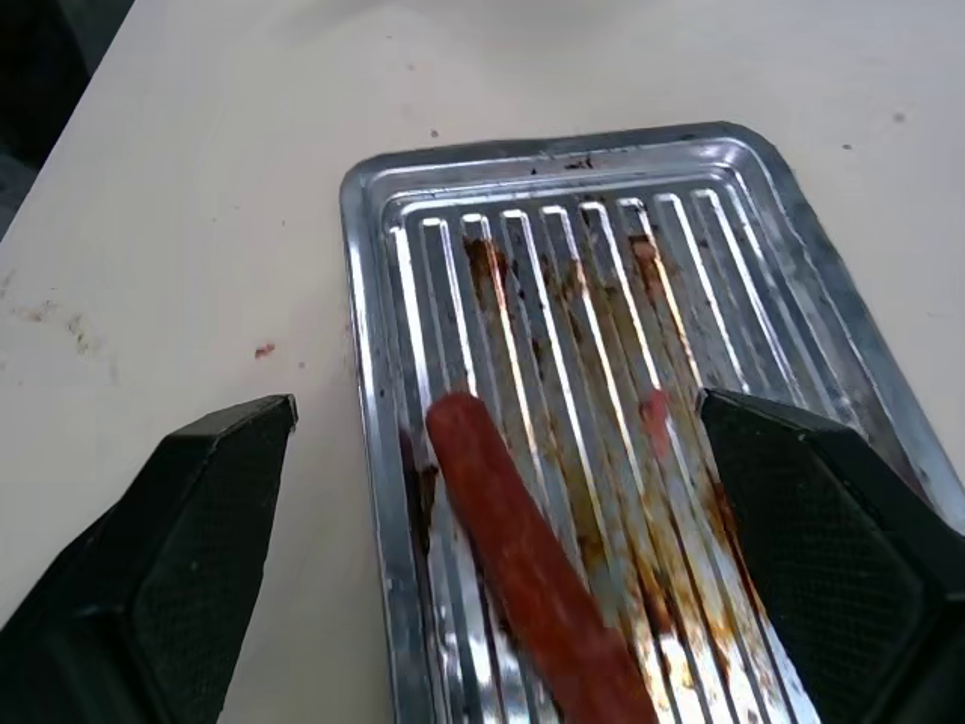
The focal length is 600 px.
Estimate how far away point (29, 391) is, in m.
0.16
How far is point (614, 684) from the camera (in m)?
0.12
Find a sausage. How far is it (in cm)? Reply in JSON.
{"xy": [581, 656], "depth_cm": 12.3}
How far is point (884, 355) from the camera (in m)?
0.16
